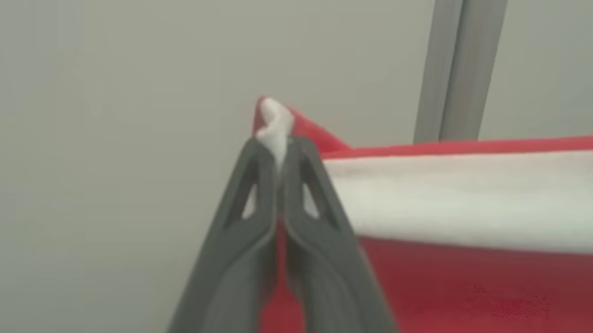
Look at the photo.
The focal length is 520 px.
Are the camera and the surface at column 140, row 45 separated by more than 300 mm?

Yes.

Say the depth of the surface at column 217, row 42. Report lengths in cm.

42.2

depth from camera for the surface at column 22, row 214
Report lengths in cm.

43.8

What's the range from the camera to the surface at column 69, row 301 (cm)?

48.7

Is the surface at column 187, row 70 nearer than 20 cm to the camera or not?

No.

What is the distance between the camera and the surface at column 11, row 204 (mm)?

431

